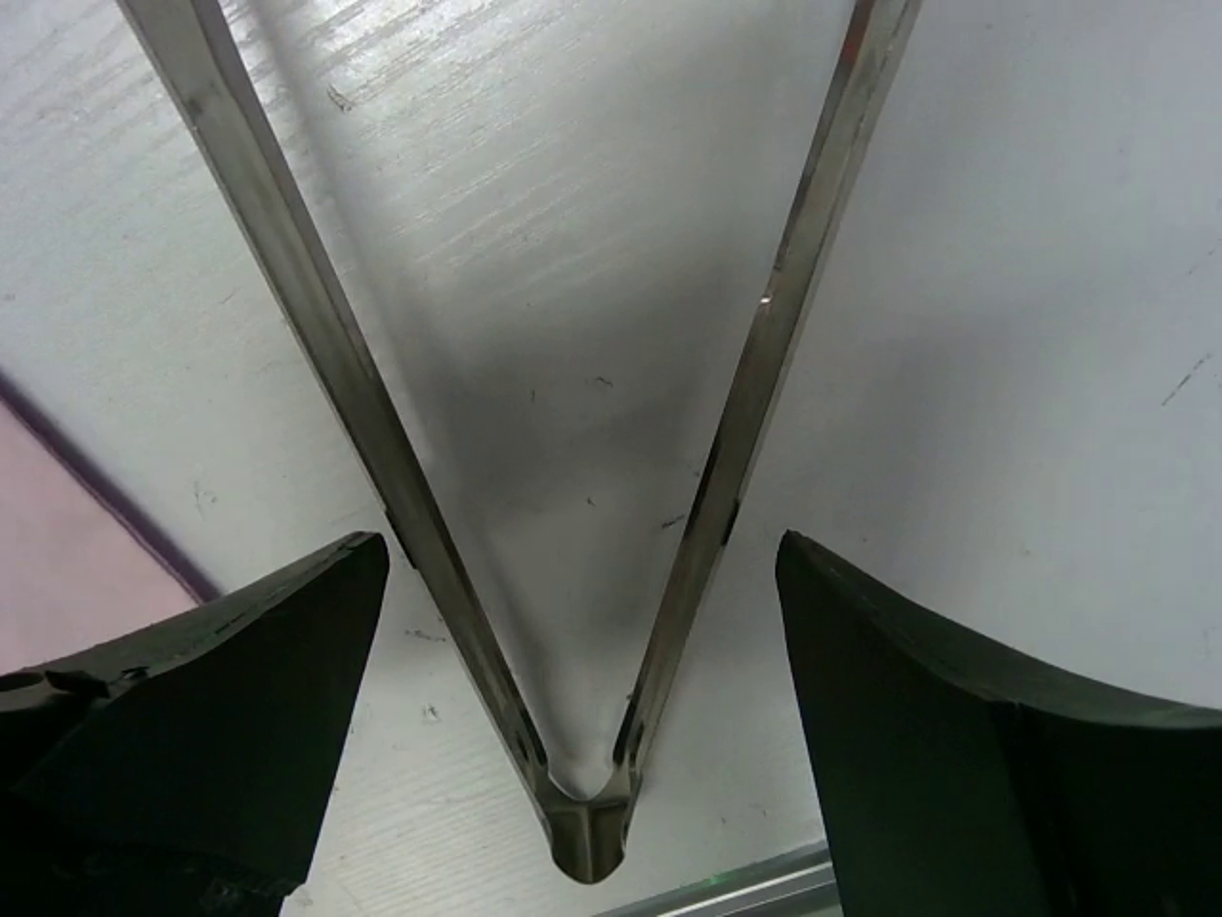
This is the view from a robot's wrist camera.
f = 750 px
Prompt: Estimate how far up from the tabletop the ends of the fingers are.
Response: ~1.6 cm

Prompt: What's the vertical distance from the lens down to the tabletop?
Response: ~13.6 cm

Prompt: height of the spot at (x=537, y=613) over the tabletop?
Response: ~0.0 cm

